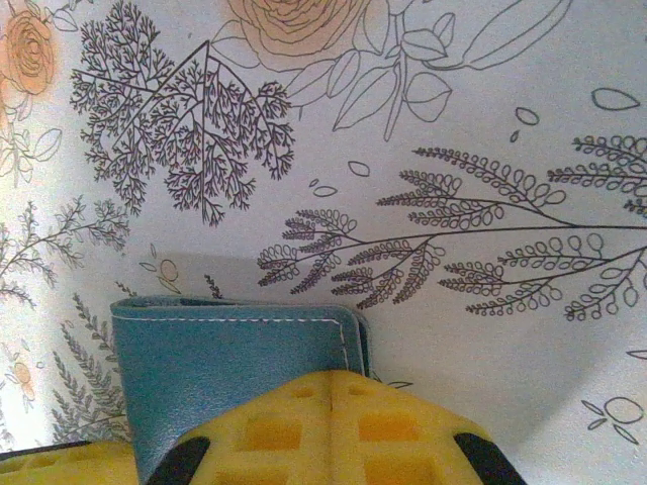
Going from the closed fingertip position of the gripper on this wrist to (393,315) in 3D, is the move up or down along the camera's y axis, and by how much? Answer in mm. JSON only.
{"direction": "up", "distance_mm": 18}

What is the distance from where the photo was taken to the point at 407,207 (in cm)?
8.6

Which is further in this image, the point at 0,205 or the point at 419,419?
the point at 0,205

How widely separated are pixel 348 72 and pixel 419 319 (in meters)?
0.057

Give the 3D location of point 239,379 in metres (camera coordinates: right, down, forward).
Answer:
(-0.023, 0.036, 0.102)

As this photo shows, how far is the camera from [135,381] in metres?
0.114

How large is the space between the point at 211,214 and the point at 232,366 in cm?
4.2

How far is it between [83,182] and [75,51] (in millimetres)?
42

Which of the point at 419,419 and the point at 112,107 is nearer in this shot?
the point at 419,419

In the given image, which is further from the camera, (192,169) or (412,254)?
(192,169)

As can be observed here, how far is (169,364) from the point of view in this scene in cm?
10.9

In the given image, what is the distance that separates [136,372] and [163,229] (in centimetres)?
4.3

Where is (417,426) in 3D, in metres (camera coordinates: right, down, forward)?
(0.016, 0.032, 0.068)

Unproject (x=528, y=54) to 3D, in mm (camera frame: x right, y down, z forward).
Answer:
(36, -34, 70)

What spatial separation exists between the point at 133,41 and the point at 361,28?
0.070m

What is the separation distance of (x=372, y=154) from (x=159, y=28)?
7.0 cm

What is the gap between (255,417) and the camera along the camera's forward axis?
0.070 meters

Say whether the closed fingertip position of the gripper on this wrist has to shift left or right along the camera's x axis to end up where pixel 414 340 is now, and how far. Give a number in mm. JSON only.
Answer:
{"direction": "right", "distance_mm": 19}

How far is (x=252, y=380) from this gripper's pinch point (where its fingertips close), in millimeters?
22

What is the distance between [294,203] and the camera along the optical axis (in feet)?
0.323

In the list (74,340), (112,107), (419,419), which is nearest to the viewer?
(419,419)

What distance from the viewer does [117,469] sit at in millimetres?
140

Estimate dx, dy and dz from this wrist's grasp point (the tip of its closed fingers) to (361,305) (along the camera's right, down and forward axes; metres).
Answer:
(0.007, -0.020, 0.003)

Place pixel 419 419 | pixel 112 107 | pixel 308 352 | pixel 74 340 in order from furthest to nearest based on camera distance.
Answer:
pixel 74 340 → pixel 112 107 → pixel 308 352 → pixel 419 419

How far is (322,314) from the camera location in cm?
9.2

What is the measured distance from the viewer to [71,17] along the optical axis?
12.1 cm

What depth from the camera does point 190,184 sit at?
0.113m
